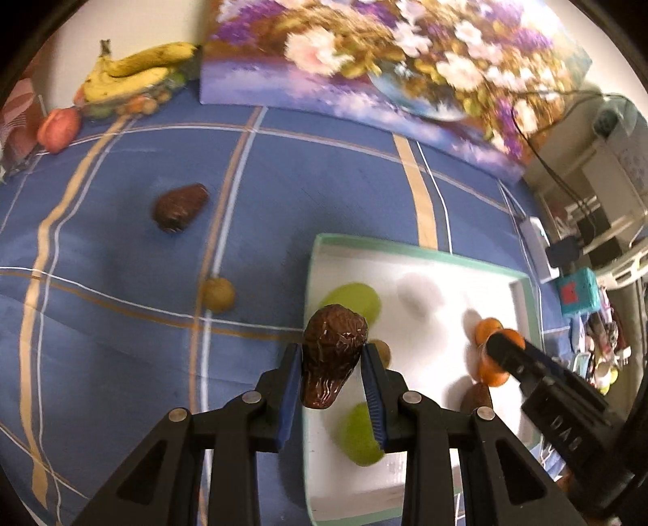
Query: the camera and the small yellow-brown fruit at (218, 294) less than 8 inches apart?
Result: yep
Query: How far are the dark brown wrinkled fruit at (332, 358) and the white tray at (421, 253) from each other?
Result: 5.8 inches
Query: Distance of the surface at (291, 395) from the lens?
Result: 3.4 inches
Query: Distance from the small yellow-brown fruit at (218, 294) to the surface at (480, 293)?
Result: 10.7 inches
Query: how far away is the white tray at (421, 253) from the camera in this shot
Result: 8.5 inches
